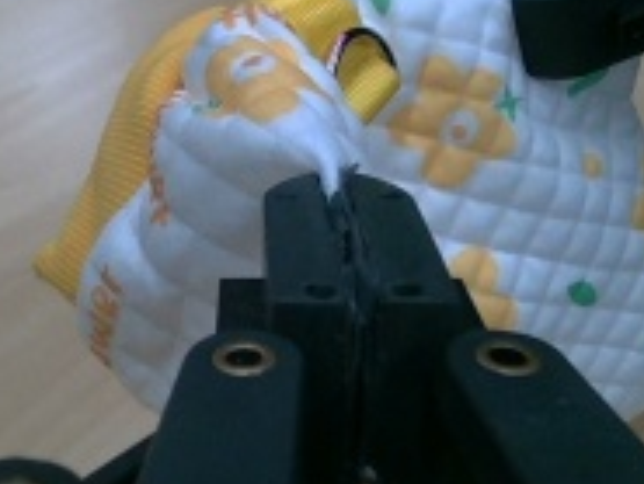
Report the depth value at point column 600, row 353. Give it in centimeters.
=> 22.8 centimeters
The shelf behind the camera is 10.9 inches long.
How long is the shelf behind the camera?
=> 10.9 inches
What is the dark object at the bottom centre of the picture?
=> A black two-jawed gripper
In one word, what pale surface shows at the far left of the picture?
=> Table
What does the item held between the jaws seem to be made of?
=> It seems to be made of soft quilted fabric.
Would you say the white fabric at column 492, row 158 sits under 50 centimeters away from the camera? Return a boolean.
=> true
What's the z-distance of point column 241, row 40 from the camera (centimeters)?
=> 13.5 centimeters
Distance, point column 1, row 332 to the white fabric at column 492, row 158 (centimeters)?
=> 19.6 centimeters
